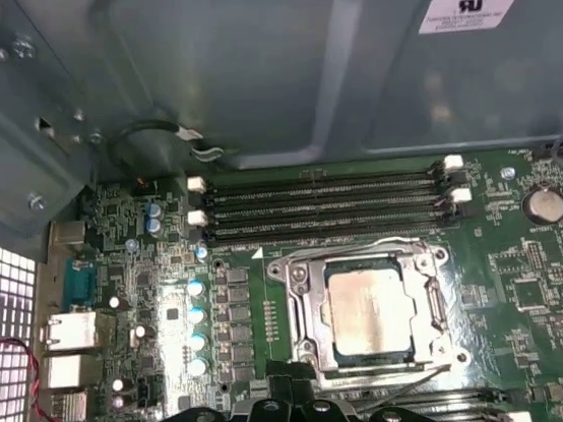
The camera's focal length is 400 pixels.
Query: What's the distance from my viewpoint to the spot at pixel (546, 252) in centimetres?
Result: 23.6cm
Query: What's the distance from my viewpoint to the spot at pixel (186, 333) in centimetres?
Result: 21.7cm
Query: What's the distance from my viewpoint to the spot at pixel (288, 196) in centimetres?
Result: 24.2cm
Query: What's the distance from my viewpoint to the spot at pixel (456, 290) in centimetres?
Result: 22.8cm
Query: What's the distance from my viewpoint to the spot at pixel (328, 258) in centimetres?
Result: 22.7cm
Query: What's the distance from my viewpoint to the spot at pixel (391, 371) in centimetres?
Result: 21.1cm
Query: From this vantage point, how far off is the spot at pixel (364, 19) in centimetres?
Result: 14.9cm
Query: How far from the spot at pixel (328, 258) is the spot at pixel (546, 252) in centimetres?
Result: 12.7cm
